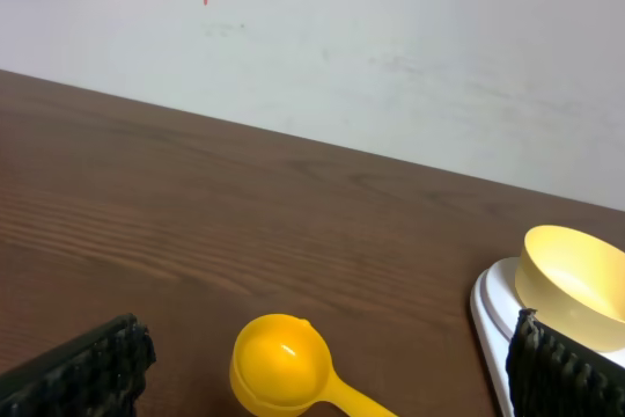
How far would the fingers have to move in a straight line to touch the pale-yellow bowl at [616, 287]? 35.1 cm away.
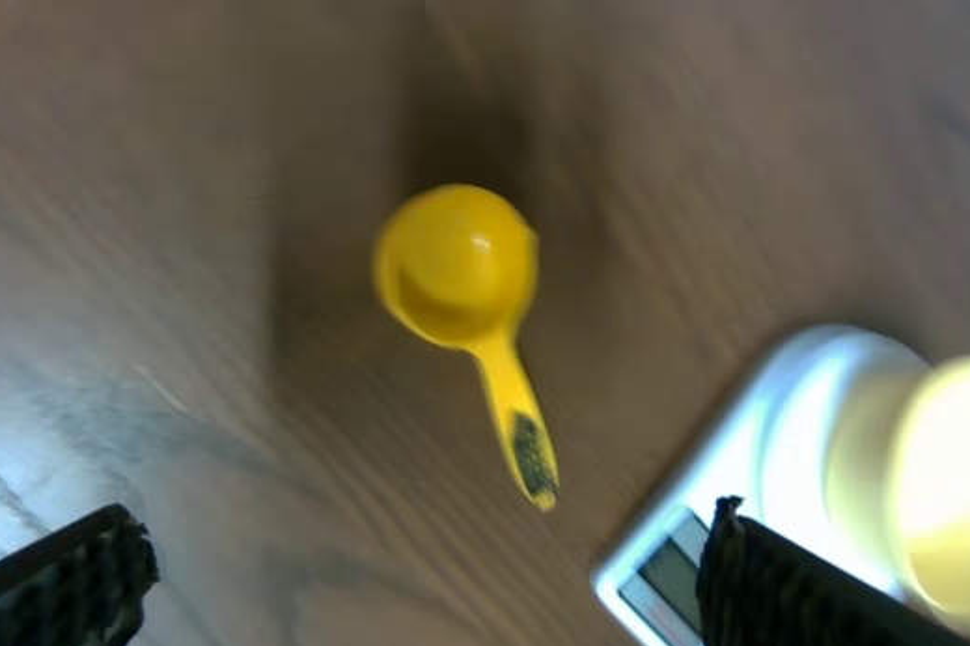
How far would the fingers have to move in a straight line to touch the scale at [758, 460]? 27.2 cm away.
